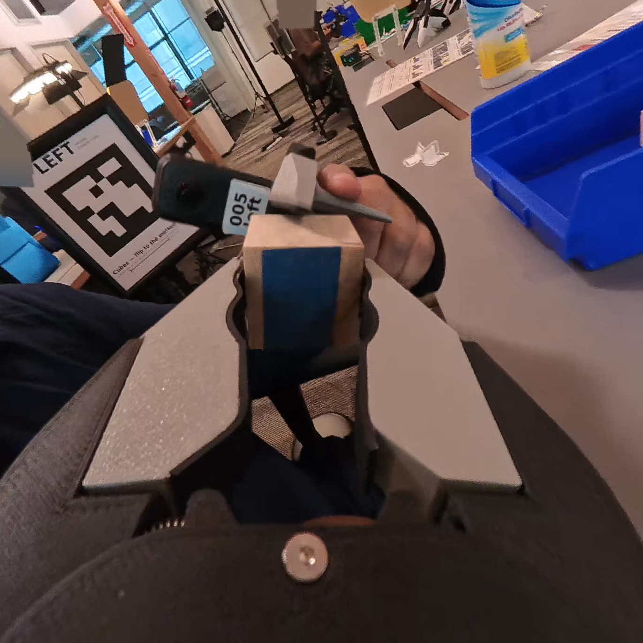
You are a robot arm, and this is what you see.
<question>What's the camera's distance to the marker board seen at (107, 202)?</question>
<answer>Approx. 67.5 centimeters.</answer>
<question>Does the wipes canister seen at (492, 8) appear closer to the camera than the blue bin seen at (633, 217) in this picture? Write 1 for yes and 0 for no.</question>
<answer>0</answer>
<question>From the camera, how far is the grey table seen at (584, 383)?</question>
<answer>Approx. 26.9 centimeters.</answer>
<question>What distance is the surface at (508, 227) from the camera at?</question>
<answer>Approx. 41.2 centimeters.</answer>
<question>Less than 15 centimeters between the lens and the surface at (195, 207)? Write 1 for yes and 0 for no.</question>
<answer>0</answer>
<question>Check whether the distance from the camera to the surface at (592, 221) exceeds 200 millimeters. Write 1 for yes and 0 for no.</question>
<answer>1</answer>
